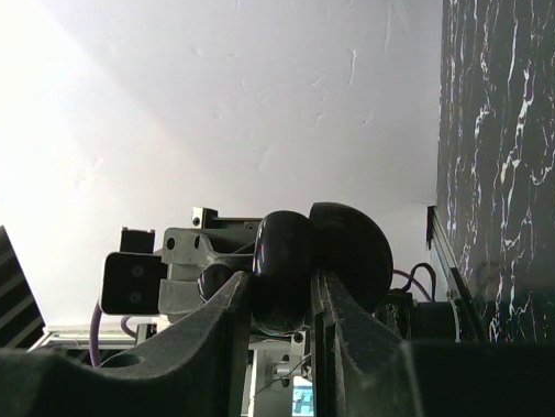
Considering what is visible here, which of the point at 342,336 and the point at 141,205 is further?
the point at 141,205

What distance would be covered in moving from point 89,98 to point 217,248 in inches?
27.62

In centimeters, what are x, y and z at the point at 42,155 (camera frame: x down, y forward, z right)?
(-10.5, 90.3, -47.2)

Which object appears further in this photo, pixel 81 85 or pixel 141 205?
pixel 141 205

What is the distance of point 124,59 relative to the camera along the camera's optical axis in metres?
0.80

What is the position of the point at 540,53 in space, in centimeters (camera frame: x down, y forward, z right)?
(-11.2, 30.2, 18.9)

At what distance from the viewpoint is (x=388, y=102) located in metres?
0.75

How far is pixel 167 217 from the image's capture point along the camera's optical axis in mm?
909

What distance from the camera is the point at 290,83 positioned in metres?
0.77

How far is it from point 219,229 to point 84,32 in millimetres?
687

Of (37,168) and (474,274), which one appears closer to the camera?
(474,274)

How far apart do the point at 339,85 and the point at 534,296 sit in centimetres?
52.5

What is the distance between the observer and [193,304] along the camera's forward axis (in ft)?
0.82

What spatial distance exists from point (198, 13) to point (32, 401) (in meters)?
0.80

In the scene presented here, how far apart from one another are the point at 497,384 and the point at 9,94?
1.01 m

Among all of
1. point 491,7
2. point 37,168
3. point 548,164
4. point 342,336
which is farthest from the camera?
point 37,168

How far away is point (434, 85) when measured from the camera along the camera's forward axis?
722mm

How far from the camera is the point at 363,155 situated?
0.79 m

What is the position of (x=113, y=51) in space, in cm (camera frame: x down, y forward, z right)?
(-27.8, 79.7, -29.0)

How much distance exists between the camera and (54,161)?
902 millimetres

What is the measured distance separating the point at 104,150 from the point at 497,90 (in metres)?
0.72

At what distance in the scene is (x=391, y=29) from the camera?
0.70 meters

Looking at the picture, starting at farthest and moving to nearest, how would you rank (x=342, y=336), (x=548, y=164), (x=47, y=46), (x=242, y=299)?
1. (x=47, y=46)
2. (x=548, y=164)
3. (x=242, y=299)
4. (x=342, y=336)
